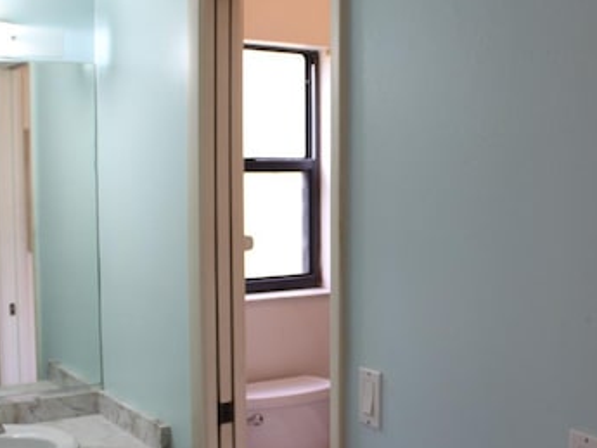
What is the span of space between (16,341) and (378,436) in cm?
158

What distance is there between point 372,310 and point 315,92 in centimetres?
202

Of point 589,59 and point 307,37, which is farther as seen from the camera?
point 307,37

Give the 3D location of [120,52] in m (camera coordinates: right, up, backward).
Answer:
(-0.53, 0.52, -2.78)

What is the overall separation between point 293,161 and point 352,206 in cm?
186

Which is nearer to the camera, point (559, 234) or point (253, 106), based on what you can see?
point (559, 234)

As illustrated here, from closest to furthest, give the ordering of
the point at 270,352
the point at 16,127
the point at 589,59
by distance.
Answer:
the point at 589,59 < the point at 16,127 < the point at 270,352

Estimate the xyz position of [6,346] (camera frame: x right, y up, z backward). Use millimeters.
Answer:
(-904, -384, -2879)

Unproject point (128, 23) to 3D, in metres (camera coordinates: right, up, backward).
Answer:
(-0.50, 0.59, -2.72)

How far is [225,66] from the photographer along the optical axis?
7.67ft

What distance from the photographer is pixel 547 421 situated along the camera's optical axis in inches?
51.7

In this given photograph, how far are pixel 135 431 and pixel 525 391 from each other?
5.35 ft

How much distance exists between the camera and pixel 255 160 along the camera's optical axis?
349cm

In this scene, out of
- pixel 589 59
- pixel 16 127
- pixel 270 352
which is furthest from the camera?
pixel 270 352

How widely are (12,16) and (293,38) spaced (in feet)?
3.30

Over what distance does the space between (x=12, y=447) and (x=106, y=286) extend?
0.55 m

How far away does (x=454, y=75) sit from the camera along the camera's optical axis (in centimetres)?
148

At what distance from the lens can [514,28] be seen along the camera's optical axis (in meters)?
1.36

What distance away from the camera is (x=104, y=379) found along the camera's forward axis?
2968mm

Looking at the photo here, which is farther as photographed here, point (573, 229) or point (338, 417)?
point (338, 417)

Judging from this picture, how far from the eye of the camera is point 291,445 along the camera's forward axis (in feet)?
10.6

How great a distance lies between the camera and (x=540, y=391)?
133 centimetres

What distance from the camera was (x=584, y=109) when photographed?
1.24m
